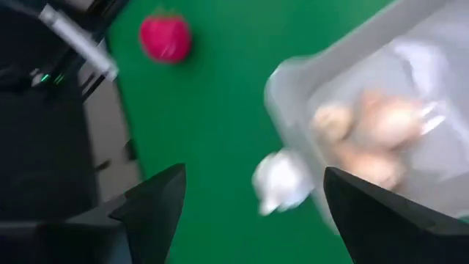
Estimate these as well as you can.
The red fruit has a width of seven centimetres.
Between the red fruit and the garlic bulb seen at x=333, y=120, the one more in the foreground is the garlic bulb.
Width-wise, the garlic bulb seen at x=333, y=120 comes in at three centimetres.
